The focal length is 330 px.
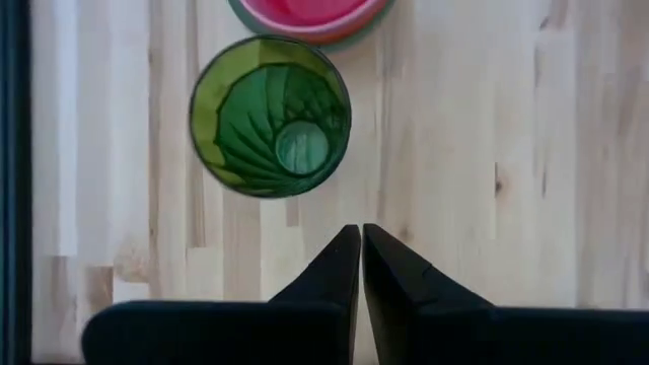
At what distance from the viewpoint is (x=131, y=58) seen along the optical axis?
380mm

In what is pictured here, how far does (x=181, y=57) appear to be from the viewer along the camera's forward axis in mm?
378

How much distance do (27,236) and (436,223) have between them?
474 millimetres

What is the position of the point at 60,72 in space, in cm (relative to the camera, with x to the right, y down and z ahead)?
(-31.5, -13.4, 38.3)

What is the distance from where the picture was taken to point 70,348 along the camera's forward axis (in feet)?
1.258

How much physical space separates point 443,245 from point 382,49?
0.231m

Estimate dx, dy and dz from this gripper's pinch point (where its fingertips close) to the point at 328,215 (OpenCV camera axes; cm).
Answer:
(-0.9, 1.4, 26.1)

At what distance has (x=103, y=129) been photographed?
0.381 m

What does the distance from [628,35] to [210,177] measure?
0.489 meters

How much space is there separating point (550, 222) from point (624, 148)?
0.114 meters

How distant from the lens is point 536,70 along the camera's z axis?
14.19 inches

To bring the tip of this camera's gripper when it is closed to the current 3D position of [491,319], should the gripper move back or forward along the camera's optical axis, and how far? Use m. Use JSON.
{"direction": "back", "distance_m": 0.074}

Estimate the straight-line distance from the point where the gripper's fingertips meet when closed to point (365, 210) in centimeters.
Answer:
26.2

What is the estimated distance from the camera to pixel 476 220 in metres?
0.364

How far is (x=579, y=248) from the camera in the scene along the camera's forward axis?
14.13 inches

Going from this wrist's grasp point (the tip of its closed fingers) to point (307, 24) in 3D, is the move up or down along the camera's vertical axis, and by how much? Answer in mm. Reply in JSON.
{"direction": "up", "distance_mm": 163}

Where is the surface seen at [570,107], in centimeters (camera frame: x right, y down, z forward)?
(26.9, -8.6, 35.9)

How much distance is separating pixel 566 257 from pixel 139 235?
0.485 metres

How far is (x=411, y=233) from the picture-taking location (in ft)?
1.203

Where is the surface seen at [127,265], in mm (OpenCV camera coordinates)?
(-234, 92, 381)

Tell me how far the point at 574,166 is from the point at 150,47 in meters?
0.500

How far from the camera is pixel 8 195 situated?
37.3 centimetres
